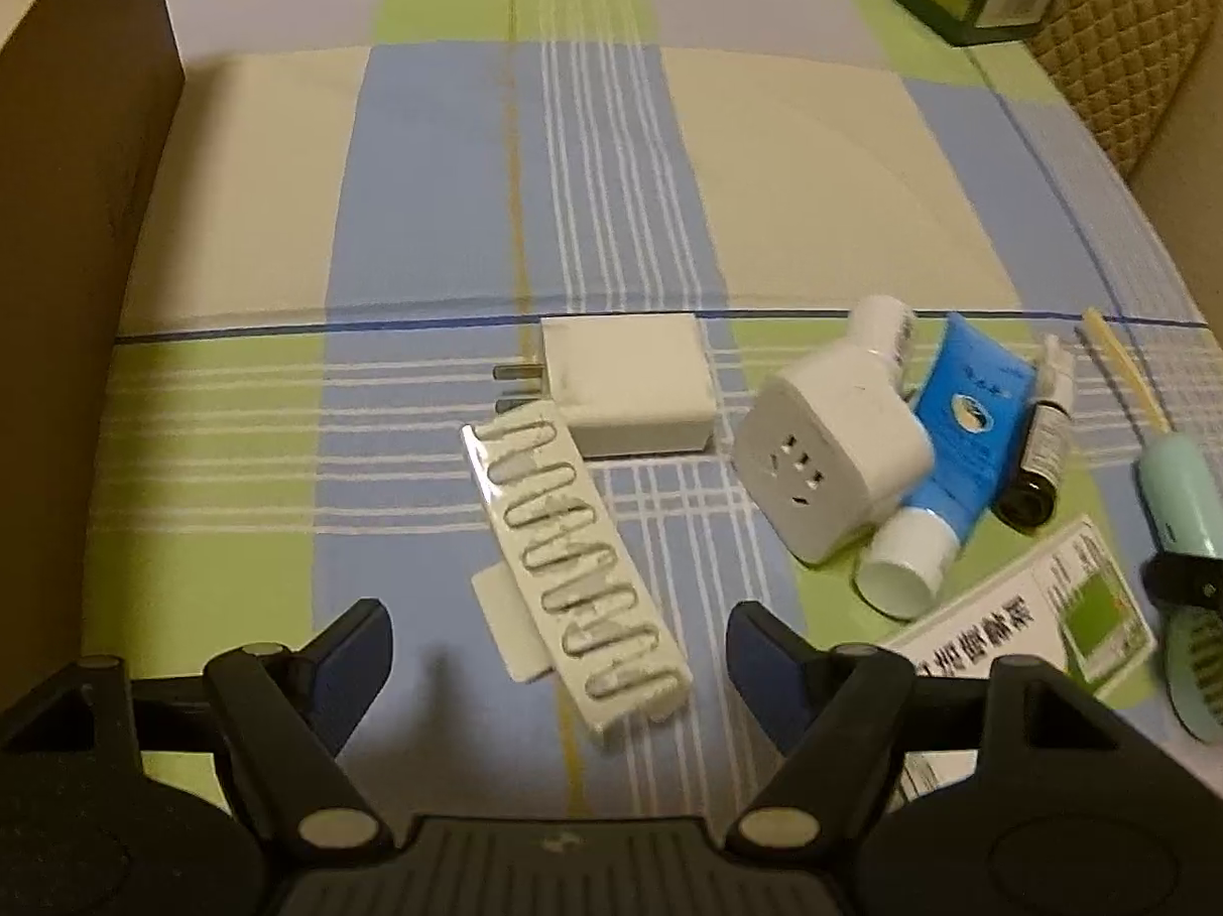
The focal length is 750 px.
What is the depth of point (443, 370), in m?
0.246
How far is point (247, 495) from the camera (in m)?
0.218
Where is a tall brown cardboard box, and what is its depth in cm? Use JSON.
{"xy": [5, 356], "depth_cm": 15.9}
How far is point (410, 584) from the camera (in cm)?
21.1
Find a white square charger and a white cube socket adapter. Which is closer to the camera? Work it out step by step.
White square charger: at (630, 386), depth ≈ 22.2 cm
White cube socket adapter: at (832, 456), depth ≈ 18.7 cm
Depths: 18.7 < 22.2
Closer to the camera: white cube socket adapter
